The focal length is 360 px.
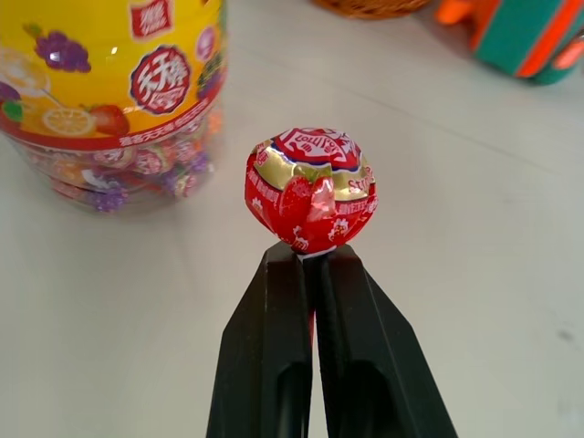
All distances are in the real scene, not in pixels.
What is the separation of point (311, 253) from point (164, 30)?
0.122 metres

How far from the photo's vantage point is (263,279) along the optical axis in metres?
0.074

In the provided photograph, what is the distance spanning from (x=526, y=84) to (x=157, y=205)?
0.425 metres

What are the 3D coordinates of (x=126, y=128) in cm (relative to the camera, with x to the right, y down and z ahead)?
(-7.7, -4.3, 17.3)

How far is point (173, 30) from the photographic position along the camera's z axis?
0.151 meters

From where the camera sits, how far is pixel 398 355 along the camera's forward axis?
0.201 ft

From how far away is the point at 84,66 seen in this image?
0.461 ft

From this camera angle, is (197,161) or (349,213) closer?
(349,213)

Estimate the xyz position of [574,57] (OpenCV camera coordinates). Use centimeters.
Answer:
(28.9, -16.0, 35.7)

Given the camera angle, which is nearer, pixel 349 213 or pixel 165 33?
pixel 349 213

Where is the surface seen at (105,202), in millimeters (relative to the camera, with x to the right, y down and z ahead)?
(-119, -10, 236)

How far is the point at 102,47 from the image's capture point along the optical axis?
13.7 centimetres

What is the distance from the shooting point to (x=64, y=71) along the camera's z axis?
0.140 metres

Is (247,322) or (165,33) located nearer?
(247,322)

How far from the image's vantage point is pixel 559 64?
362 mm

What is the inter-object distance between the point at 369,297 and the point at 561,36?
415mm

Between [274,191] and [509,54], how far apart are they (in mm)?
413

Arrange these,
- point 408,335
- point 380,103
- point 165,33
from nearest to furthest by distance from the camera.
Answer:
point 408,335
point 165,33
point 380,103

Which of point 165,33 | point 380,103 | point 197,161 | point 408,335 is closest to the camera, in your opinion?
point 408,335

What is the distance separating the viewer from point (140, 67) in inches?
6.00

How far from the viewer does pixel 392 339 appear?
0.063 m

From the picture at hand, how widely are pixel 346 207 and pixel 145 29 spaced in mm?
118
